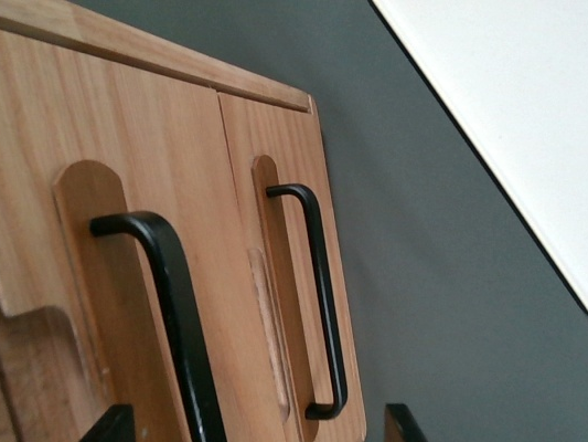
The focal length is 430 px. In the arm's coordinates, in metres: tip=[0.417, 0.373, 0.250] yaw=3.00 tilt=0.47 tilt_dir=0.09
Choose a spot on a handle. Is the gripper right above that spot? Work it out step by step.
Handle: pixel (317, 411)
Where the gripper would land: (403, 261)
Offset right in the picture ~ -0.032 m
Offset up in the picture ~ -0.086 m
Picture right, in the arm's axes = (cos(yaw), sin(yaw)) = (cos(3.00), sin(3.00)) = (-0.990, 0.141)
Picture up, in the arm's axes = (-sin(yaw), cos(yaw)) = (-0.141, -0.990)
Move = offset right * picture right + offset up * picture up = -0.032 * (-0.990, 0.141) + (-0.086) * (-0.141, -0.990) = (0.044, 0.081) m
New position = tip + move = (0.417, 0.373) + (0.044, 0.081) = (0.461, 0.454) m
Length of the move = sqrt(0.044**2 + 0.081**2) = 0.092 m
Lined up (within 0.02 m)? 0.092 >= 0.02, so no
